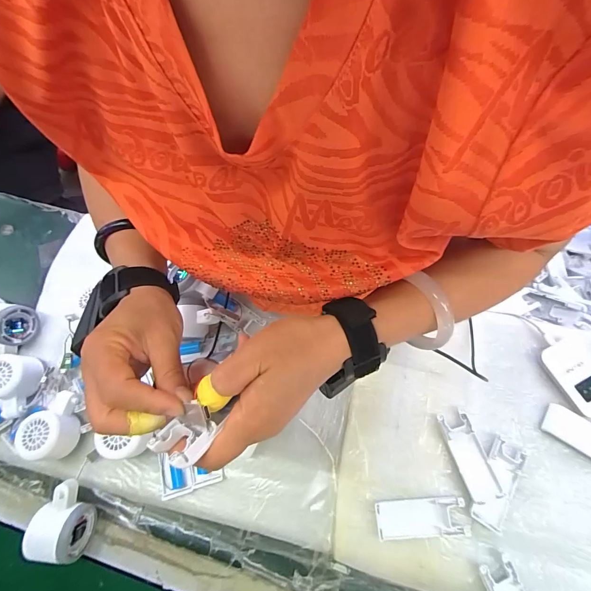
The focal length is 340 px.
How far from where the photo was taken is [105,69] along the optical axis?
0.621 ft

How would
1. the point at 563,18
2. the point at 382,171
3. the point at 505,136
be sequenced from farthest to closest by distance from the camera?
the point at 382,171
the point at 505,136
the point at 563,18

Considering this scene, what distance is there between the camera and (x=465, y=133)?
14.5cm

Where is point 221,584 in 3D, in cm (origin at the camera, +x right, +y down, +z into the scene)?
(-8.8, 34.7, 41.5)

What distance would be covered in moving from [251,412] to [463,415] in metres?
0.355

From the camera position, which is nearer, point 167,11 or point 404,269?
point 167,11

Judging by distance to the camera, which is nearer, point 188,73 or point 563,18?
point 563,18

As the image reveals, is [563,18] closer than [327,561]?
Yes

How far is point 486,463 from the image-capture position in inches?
16.92

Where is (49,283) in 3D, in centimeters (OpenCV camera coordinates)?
(-39.2, -1.9, 53.8)

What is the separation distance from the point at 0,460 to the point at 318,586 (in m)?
0.448

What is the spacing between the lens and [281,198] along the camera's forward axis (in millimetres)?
218

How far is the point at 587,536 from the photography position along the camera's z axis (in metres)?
0.416

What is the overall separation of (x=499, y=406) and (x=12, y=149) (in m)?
1.227

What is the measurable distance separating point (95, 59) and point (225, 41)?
83mm

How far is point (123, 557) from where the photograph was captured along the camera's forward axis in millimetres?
428

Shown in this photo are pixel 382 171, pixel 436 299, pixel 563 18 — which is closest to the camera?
pixel 563 18

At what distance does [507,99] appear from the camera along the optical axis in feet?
0.459

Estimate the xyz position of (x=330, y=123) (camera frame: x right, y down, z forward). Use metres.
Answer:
(0.016, -0.081, 0.157)

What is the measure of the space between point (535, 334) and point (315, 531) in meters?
0.400

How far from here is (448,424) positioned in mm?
449

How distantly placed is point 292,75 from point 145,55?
3.10 inches

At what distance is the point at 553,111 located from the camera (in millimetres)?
137
